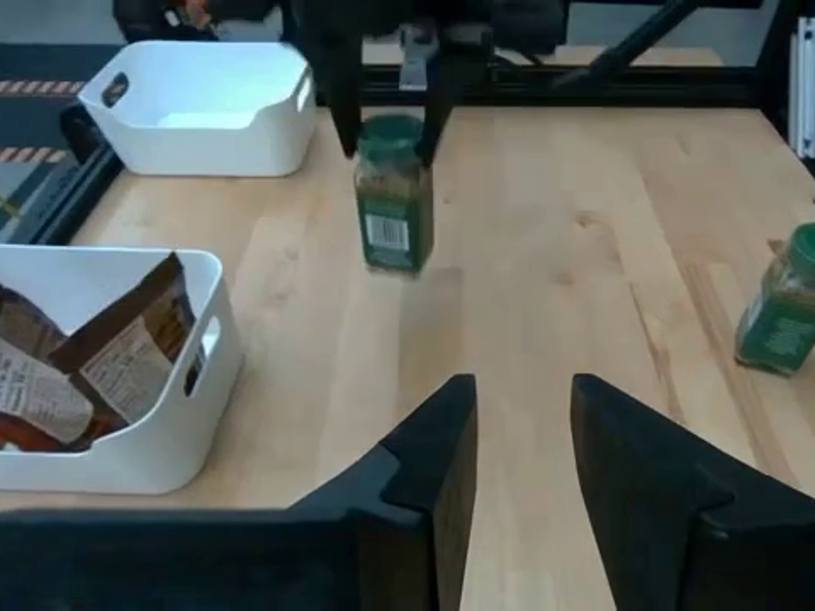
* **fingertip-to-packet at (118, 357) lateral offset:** 19.0 cm to the left
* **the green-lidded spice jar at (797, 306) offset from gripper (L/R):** 19.9 cm to the right
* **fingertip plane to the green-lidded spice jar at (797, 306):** 23.7 cm
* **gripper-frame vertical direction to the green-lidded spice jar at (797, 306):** down
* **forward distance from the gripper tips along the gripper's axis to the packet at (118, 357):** 15.5 cm
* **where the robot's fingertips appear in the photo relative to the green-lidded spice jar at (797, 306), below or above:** below
